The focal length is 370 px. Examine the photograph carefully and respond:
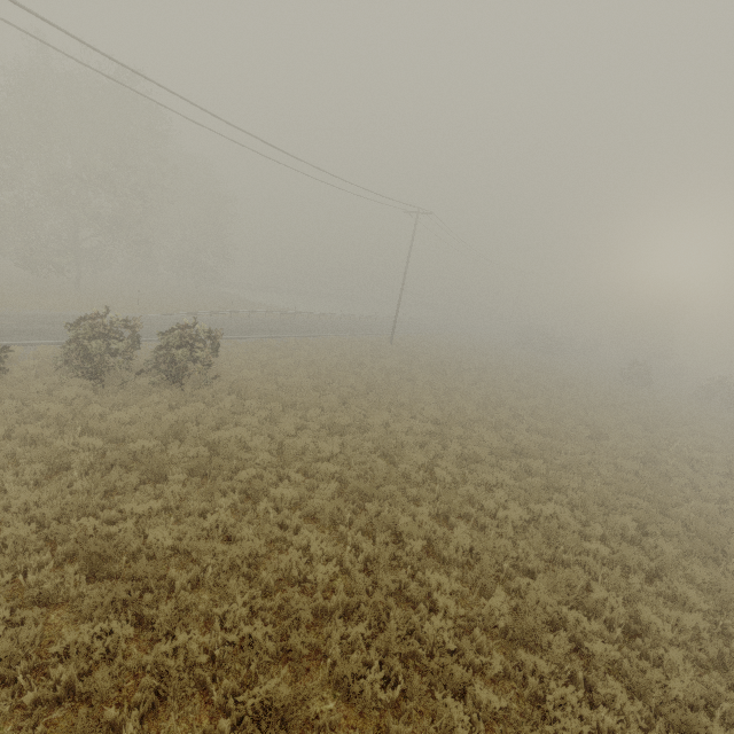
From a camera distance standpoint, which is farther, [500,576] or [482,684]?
[500,576]

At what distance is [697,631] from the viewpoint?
7.25 metres

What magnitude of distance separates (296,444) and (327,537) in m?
3.80

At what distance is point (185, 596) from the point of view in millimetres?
5684

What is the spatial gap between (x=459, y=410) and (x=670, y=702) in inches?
480

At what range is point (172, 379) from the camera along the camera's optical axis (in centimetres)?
1508

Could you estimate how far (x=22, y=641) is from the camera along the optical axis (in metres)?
4.72

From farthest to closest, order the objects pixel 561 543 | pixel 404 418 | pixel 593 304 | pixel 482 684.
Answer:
pixel 593 304 > pixel 404 418 > pixel 561 543 > pixel 482 684

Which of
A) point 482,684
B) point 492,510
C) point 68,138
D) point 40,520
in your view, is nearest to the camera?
point 482,684

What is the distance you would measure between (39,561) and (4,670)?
197 cm

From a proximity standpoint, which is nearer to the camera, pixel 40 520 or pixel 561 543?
pixel 40 520

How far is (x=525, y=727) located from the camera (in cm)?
468

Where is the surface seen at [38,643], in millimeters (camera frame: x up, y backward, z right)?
(-3900, -5168, -4627)

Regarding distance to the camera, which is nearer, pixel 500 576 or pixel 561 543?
pixel 500 576

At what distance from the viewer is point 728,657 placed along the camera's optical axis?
692 cm

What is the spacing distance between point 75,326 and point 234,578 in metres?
11.5

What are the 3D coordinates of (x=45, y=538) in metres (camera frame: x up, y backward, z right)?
(-3.21, -6.87, -6.02)

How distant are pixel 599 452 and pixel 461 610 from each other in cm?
1283

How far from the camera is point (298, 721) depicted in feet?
14.8

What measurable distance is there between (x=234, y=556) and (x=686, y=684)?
7653mm
